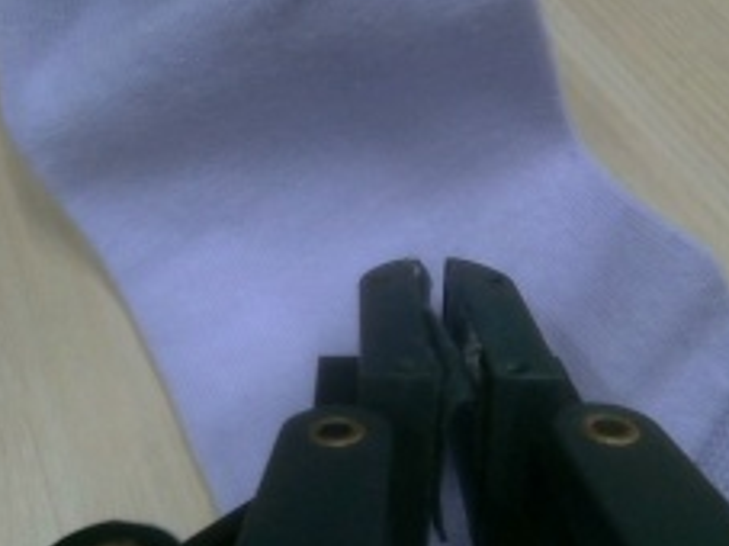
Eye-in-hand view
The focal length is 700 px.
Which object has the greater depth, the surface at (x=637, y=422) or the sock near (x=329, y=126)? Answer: the sock near (x=329, y=126)
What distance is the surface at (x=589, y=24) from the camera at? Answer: About 14.8 centimetres from the camera.
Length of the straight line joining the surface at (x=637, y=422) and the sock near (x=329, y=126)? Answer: Looks like 7.3 centimetres.
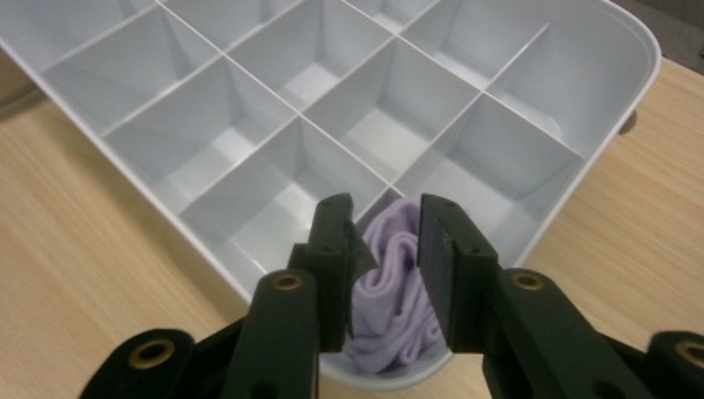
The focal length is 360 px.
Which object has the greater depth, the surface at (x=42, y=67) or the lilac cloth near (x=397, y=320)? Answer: the surface at (x=42, y=67)
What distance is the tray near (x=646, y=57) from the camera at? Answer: About 18.2 centimetres from the camera.
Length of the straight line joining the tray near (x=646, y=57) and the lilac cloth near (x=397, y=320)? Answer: Looks like 18.3 centimetres.
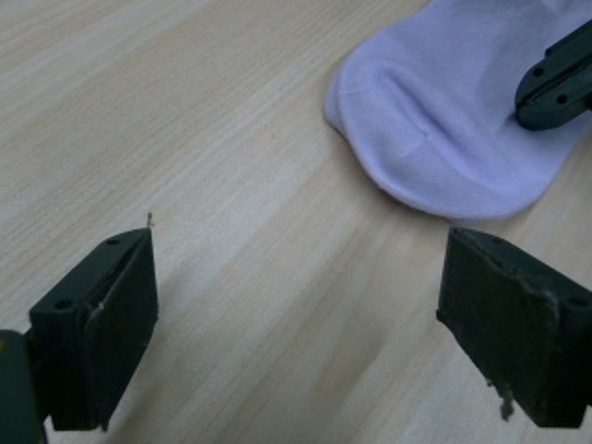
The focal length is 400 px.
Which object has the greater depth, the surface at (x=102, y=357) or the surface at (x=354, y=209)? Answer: the surface at (x=354, y=209)
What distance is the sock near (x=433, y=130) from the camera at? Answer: About 14.4 centimetres from the camera.
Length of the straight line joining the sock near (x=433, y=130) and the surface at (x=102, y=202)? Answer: Looks like 11.3 centimetres.
